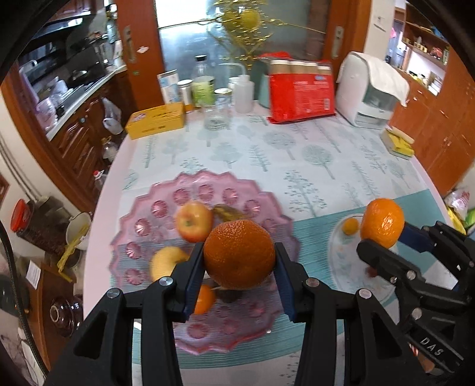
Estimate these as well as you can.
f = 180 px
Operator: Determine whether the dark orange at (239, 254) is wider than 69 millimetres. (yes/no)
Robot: no
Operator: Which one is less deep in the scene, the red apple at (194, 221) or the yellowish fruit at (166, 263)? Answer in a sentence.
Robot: Of the red apple at (194, 221) and the yellowish fruit at (166, 263), the one in front from the camera's view is the yellowish fruit.
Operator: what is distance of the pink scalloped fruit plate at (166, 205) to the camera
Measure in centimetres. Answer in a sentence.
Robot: Measured from the camera, the pink scalloped fruit plate at (166, 205) is 29.8 centimetres away.
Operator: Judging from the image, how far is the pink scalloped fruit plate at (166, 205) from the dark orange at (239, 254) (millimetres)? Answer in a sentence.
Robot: A string stretched from the pink scalloped fruit plate at (166, 205) to the dark orange at (239, 254) would measure 239 millimetres.
